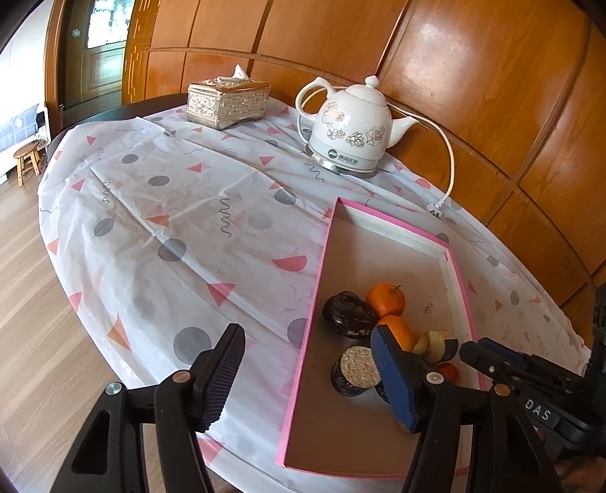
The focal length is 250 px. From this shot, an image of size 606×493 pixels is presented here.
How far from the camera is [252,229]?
0.276 m

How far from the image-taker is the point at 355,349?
172 millimetres

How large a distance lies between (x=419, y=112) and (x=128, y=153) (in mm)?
583

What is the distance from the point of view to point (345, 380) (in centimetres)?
15.4

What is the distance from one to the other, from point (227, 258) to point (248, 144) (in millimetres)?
278

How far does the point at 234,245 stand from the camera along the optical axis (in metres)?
0.250

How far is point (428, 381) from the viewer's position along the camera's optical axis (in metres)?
0.067

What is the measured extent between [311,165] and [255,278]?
0.822 feet

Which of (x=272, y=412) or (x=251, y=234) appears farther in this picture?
(x=251, y=234)

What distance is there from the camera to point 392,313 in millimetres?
204

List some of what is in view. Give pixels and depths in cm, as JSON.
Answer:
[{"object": "silver tissue box", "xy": [228, 103], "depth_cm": 43.5}, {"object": "patterned tablecloth", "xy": [168, 207], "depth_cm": 26.3}, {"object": "white flowered kettle", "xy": [348, 131], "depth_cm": 39.1}]

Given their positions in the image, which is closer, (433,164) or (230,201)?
(230,201)

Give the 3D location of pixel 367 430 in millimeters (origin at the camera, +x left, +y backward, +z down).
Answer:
(-50, -147, 141)

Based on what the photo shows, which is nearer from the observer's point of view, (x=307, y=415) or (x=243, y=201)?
(x=307, y=415)

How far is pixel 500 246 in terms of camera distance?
442 millimetres

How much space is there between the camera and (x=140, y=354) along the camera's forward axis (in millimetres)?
156

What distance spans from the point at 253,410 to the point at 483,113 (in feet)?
2.007

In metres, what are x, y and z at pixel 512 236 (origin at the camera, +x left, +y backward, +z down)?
(-0.502, -0.432, -0.035)
